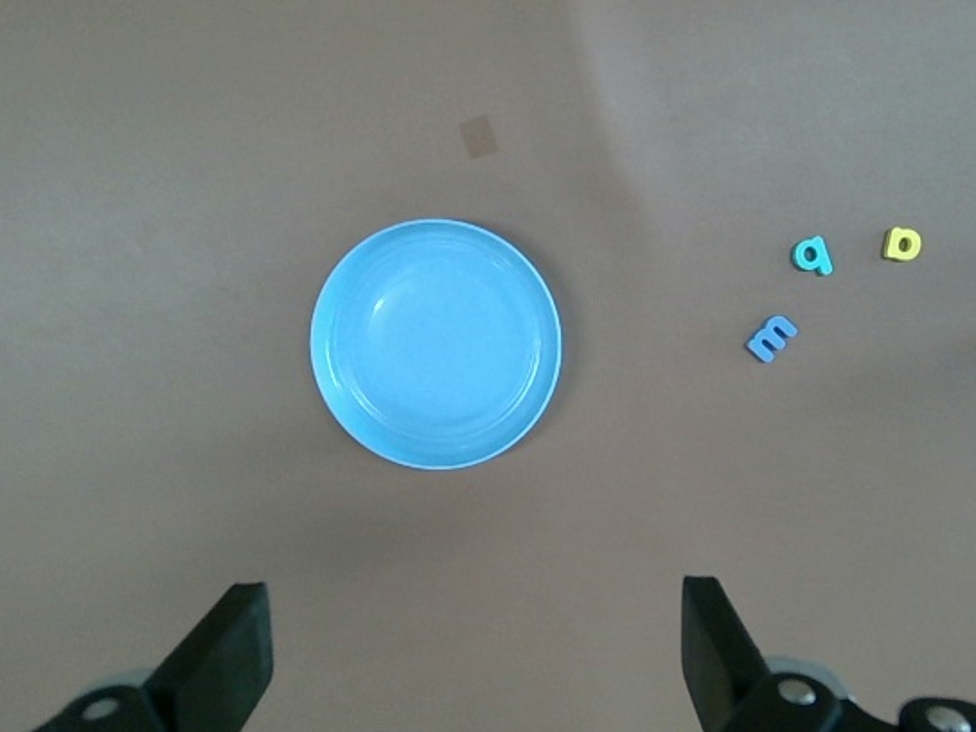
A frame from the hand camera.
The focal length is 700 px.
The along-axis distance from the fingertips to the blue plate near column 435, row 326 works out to 404 millimeters.
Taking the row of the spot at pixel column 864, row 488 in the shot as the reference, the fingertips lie below it.
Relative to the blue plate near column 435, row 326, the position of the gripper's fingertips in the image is lower.
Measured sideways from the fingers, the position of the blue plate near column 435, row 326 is 61 millimeters left.
